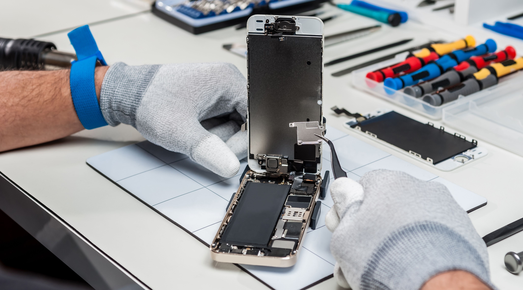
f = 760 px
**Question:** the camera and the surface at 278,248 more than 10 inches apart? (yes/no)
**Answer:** Yes.

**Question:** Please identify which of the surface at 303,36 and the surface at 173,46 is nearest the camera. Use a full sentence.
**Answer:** Between the surface at 303,36 and the surface at 173,46, the one that comes first in depth is the surface at 303,36.

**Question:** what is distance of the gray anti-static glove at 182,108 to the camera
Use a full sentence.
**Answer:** From the viewpoint of this photo, the gray anti-static glove at 182,108 is 23.2 inches away.

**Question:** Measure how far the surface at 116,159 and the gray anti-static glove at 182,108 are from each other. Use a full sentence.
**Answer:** The distance from the surface at 116,159 to the gray anti-static glove at 182,108 is 2.9 inches.

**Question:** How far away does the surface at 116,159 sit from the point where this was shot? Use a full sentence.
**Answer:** The surface at 116,159 lies at roughly 24.2 inches from the camera.

